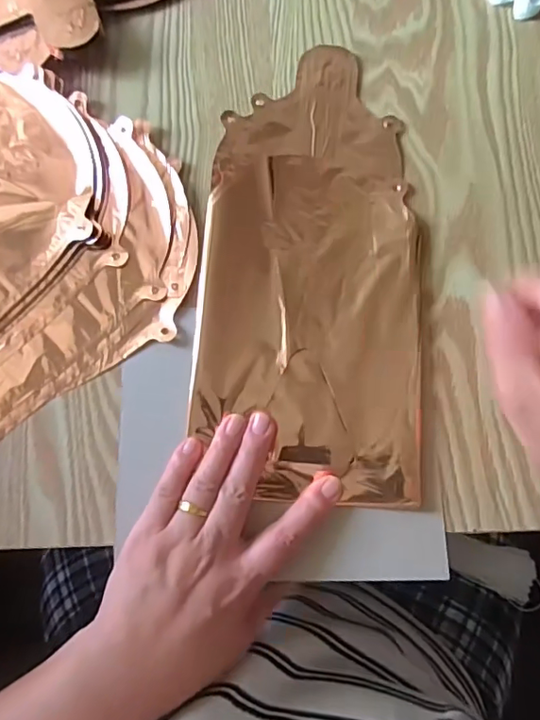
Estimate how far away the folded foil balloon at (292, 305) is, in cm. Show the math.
Opposite edges: (346, 51), (346, 504)
Real span ≈ 29.0 cm
Span in the image = 504 - 51 = 453 px
Focal length ≈ 530 px
Distance = focal length × real span / span in the image = 530 × 29.0 / 453 = 33.9 cm
